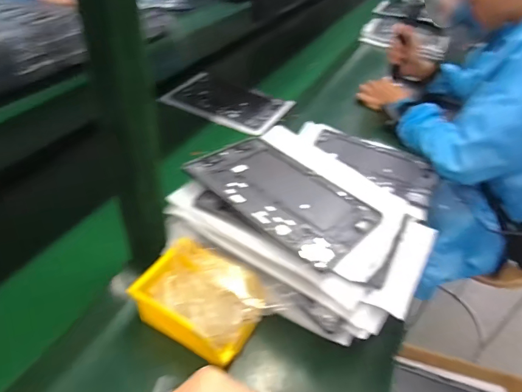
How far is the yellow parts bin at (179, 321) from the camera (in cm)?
48.3
